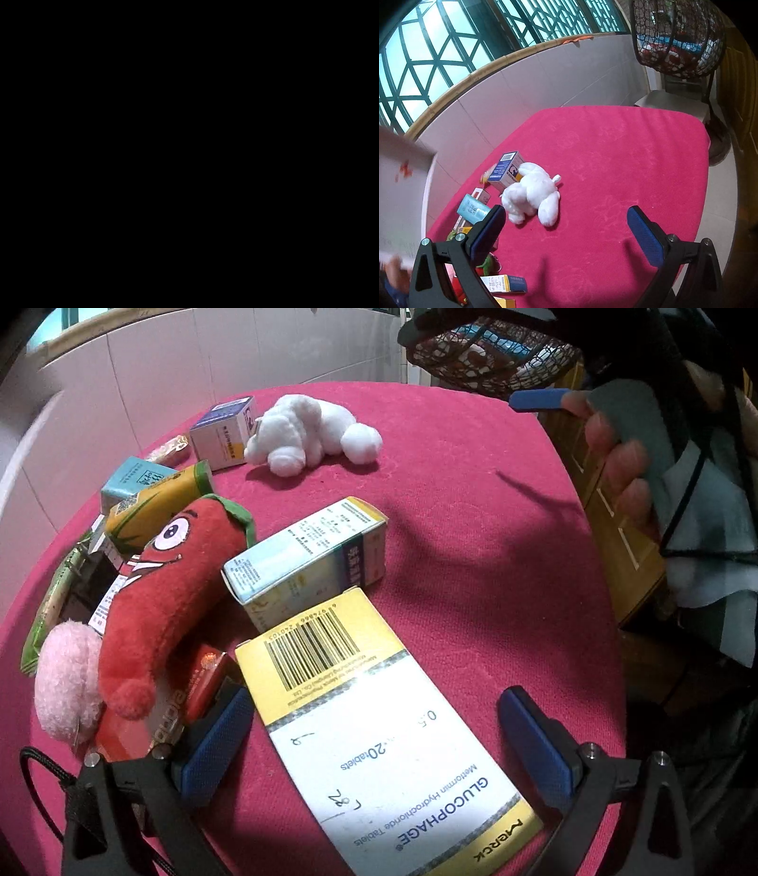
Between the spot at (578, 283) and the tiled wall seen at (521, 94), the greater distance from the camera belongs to the tiled wall seen at (521, 94).
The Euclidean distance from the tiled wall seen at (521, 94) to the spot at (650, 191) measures 57 cm.
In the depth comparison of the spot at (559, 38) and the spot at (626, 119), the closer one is the spot at (626, 119).
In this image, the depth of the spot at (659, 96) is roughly 104 cm.
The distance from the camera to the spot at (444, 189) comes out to 39 cm.
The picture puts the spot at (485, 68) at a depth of 43 cm.
